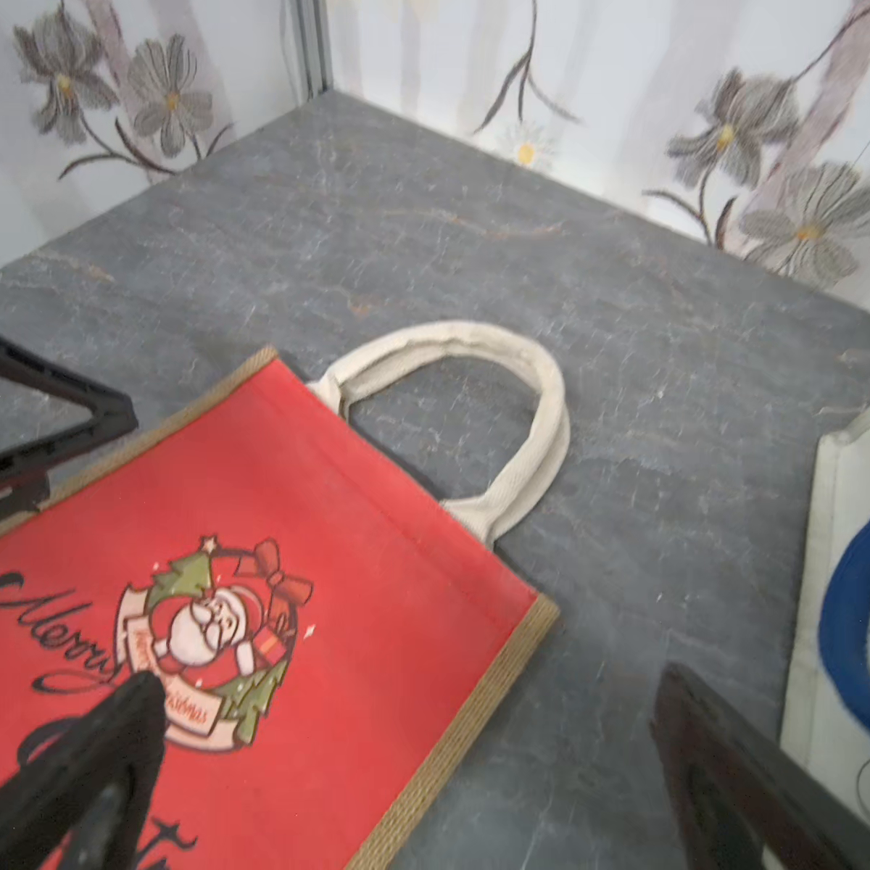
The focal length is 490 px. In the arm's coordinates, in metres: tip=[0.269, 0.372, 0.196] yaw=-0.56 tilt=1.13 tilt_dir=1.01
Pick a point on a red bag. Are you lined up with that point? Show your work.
Red bag: at (249, 563)
Spot straight below the gripper: (410, 784)
Offset right in the image ≈ -0.096 m
Offset up in the image ≈ 0.101 m
Image right, in the arm's axes = (cos(yaw), sin(yaw)) = (cos(-0.56), sin(-0.56)) = (0.847, -0.531)
Image up, in the arm's axes = (-sin(yaw), cos(yaw)) = (0.531, 0.847)
Move = offset right × image right + offset up × image up = -0.096 × (0.847, -0.531) + 0.101 × (0.531, 0.847) = (-0.028, 0.137) m
Target = tip + move = (0.269, 0.372) + (-0.028, 0.137) = (0.241, 0.509) m
Length of the move = √((-0.028)² + 0.137²) = 0.140 m
Lined up (within 0.02 m)? 0.140 ≥ 0.02, so no
